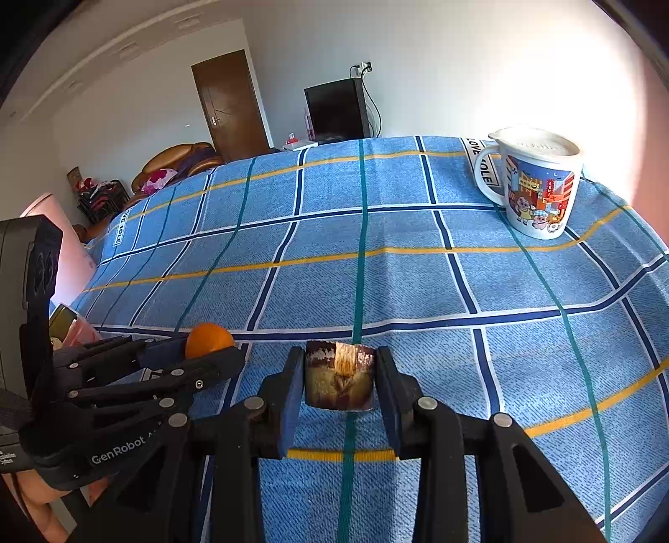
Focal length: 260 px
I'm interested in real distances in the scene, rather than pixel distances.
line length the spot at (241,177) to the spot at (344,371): 0.32 metres
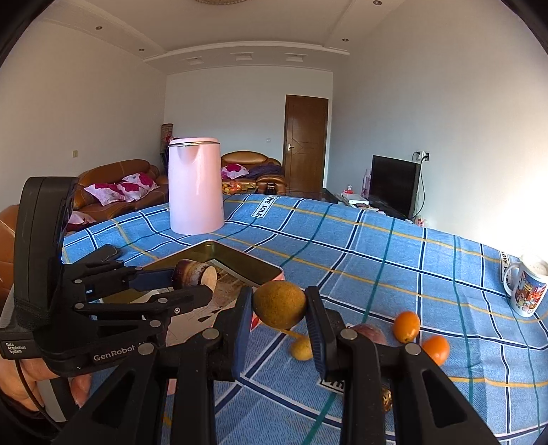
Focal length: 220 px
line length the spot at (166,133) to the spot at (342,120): 3.50 metres
